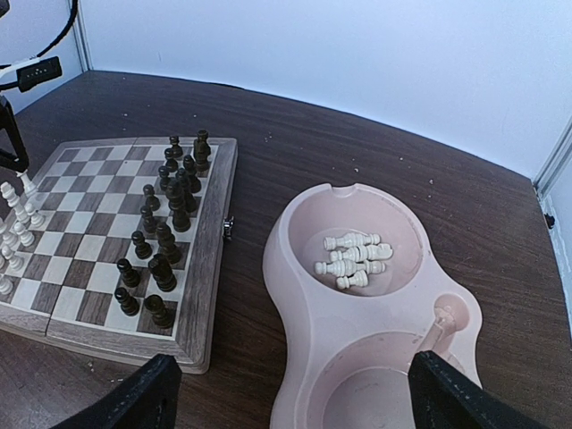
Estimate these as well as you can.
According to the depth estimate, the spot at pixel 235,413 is 190 mm from the camera.
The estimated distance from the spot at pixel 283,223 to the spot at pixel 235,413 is 160 mm.
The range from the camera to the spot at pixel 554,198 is 433 mm.
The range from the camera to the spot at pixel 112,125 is 450 mm.
